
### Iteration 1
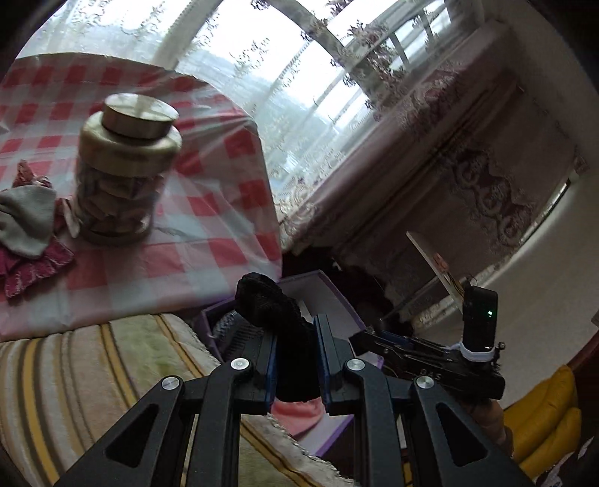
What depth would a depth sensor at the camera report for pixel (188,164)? 16.0 in
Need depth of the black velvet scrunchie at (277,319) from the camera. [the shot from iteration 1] 4.2 in

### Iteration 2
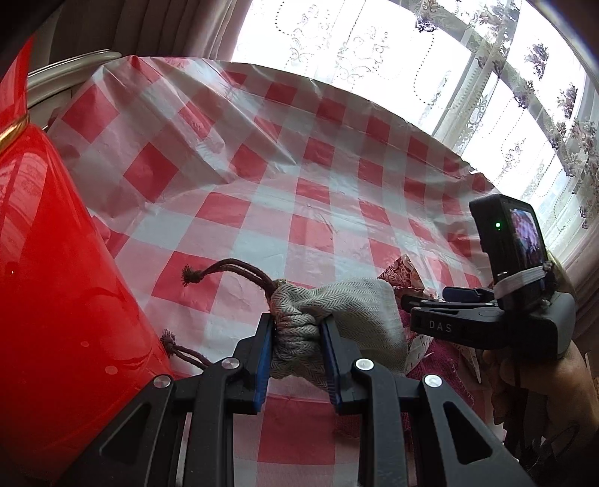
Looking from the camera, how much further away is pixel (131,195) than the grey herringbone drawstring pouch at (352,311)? 3.3 in
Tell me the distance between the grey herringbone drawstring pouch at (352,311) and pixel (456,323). 2.9 in
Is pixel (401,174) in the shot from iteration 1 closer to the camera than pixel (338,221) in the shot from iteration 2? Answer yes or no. no
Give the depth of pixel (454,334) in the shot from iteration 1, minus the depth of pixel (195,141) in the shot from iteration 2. 35.3 in
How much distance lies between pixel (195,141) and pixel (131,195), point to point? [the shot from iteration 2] 4.4 in
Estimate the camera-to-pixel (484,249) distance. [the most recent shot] 4.6 in
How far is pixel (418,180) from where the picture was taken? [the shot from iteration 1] 55.1 in
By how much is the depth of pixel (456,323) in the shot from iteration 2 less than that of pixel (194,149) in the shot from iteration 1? 11.2 in
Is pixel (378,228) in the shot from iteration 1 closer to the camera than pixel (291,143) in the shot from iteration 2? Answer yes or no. no
